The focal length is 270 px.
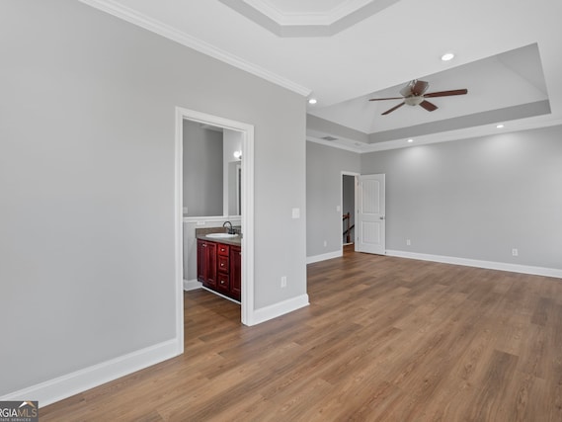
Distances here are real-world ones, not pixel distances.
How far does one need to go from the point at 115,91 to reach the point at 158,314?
6.00ft

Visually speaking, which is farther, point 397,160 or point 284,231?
point 397,160

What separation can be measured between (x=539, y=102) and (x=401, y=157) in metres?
2.74

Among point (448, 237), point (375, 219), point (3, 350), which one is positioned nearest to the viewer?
point (3, 350)

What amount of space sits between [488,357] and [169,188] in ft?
10.5

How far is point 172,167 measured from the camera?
2440 mm

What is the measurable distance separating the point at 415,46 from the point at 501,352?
2.96m

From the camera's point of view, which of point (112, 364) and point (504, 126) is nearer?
point (112, 364)

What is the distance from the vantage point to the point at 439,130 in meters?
5.64

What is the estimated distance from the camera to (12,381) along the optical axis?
1.78m

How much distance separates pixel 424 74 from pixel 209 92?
244 centimetres

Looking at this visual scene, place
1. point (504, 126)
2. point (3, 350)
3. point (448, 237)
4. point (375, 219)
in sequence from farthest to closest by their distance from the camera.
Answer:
point (375, 219)
point (448, 237)
point (504, 126)
point (3, 350)

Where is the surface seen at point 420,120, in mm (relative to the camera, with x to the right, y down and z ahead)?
(3038, -1975, 5817)

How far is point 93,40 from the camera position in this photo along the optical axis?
2.03 m

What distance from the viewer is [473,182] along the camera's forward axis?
224 inches

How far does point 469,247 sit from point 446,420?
512 centimetres

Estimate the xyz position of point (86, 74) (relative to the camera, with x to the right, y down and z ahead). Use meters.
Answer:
(-1.39, -0.98, 2.01)

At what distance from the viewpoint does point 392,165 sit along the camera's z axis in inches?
275

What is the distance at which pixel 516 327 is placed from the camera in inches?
114

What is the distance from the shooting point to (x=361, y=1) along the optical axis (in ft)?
7.21

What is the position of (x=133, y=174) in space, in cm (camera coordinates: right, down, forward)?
(-117, -29, 223)

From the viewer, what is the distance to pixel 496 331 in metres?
2.83

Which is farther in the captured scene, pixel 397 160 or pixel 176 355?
pixel 397 160
